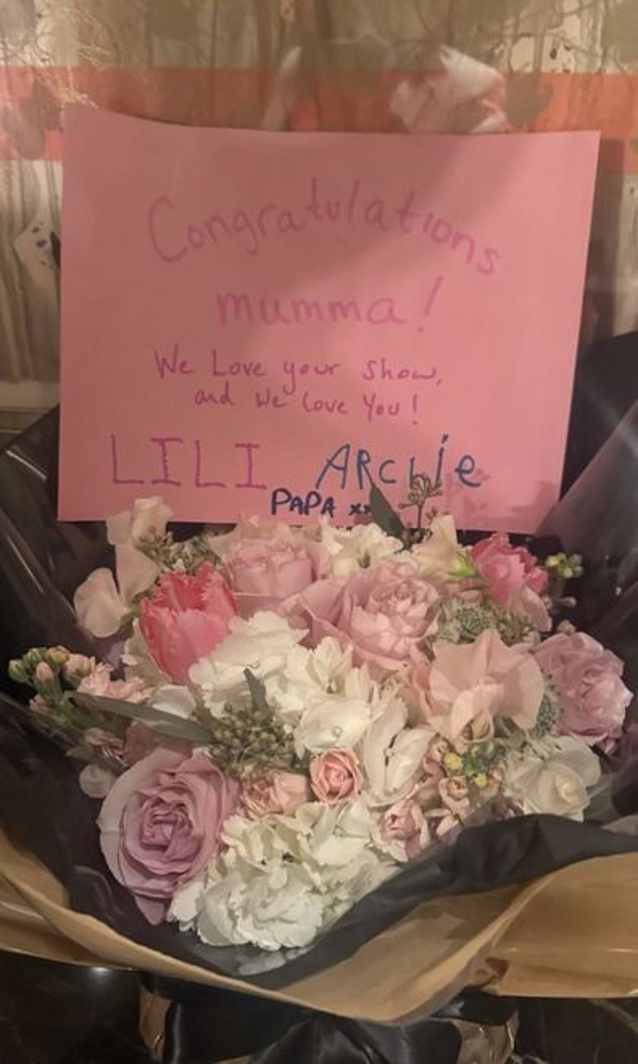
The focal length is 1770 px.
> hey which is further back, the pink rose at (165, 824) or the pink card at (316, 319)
The pink card.
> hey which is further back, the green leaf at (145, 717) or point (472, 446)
Point (472, 446).
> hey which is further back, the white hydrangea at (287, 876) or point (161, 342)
Point (161, 342).
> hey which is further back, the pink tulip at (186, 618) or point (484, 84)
Point (484, 84).
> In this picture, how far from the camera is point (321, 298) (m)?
Approx. 1.028 meters.
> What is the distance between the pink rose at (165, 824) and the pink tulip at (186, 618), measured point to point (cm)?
Approx. 9.8 centimeters.
